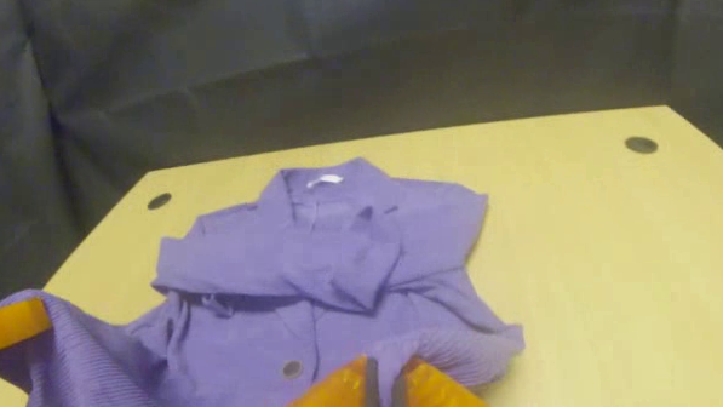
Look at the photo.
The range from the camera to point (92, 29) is 63.9 centimeters.
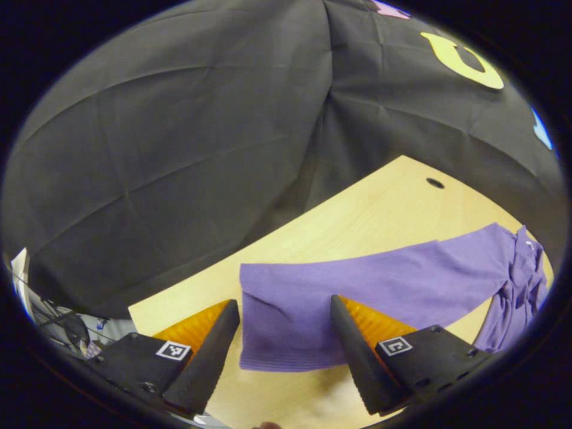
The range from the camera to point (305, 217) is 29.3 centimeters.
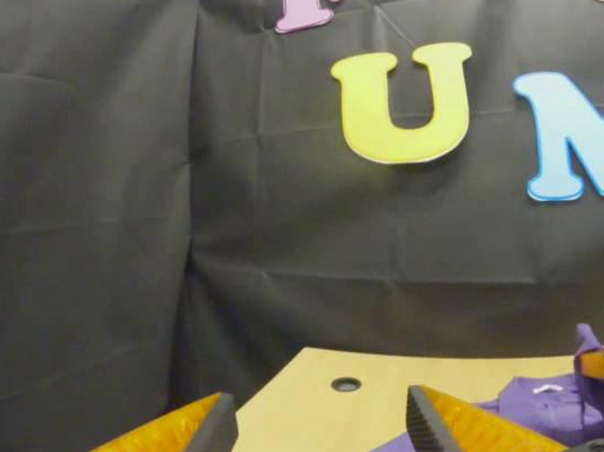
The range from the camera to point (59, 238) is 73.5 centimeters.
